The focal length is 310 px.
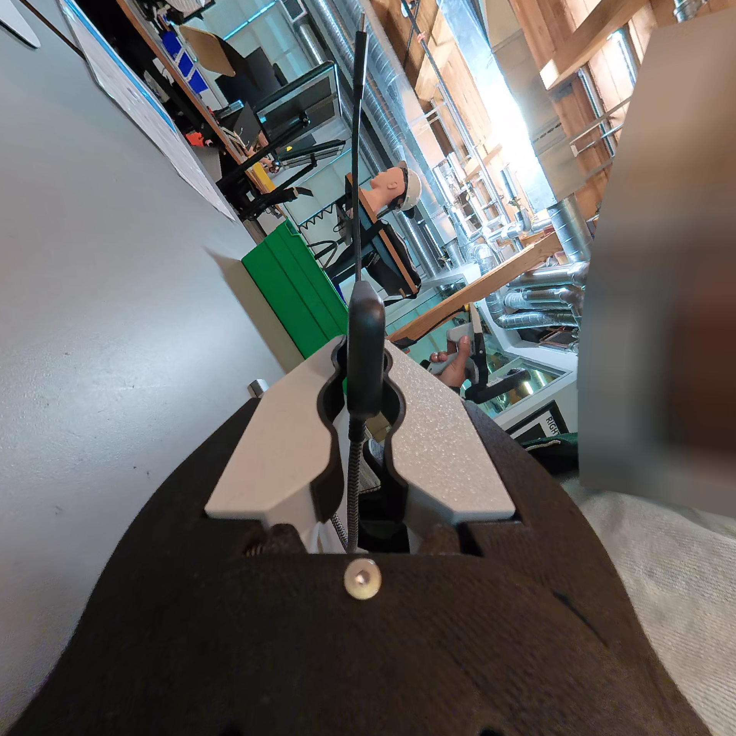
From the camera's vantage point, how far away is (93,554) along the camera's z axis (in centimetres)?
9.8

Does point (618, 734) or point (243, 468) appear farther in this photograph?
point (243, 468)

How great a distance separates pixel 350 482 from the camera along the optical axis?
132 millimetres

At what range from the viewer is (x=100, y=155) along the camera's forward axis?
0.264 meters

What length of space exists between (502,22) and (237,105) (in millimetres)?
2781

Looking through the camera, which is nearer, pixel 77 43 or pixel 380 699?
pixel 380 699

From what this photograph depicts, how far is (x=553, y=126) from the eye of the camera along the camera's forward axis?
2303 mm

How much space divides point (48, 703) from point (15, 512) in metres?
0.074

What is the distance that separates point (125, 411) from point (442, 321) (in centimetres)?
318.4

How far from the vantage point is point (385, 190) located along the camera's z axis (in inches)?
72.02

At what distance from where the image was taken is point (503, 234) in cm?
326.8

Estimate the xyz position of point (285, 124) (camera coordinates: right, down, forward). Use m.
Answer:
(-0.312, -0.920, 1.171)

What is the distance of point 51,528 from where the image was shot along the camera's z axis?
9.3cm

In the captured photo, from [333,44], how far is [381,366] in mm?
6895

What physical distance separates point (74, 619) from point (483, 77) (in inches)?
132.71

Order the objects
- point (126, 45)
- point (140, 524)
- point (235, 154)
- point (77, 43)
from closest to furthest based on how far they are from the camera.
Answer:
1. point (140, 524)
2. point (77, 43)
3. point (126, 45)
4. point (235, 154)

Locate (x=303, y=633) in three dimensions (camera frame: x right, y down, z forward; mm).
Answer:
(-9, 38, 44)

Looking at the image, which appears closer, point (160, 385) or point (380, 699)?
point (380, 699)

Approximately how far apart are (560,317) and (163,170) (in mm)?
3796

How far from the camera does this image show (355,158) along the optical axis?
15.2cm

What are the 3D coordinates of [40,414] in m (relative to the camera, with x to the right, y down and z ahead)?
(-0.113, 0.016, 0.107)

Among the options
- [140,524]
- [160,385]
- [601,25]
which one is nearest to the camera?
[140,524]

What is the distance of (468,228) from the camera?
4558mm
